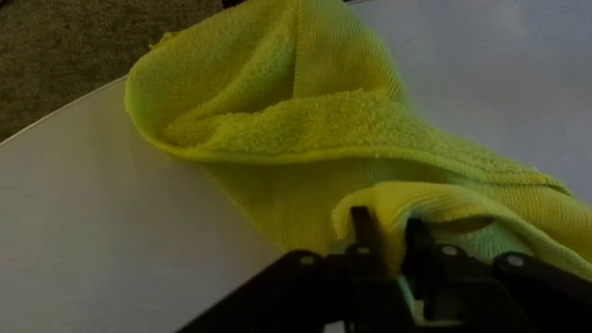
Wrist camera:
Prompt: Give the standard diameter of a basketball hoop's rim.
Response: 18 inches (about 46 cm)

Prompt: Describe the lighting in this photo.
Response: Dim, with dark shadows

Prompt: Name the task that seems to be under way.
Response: Handling or folding a cloth

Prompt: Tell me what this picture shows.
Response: A black gripper is holding a crumpled yellow-green cloth over a white surface, with a patch of brown floor visible in the corner.

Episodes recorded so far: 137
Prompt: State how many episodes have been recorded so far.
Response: 137 episodes

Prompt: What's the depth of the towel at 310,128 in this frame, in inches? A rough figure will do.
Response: ~8 in

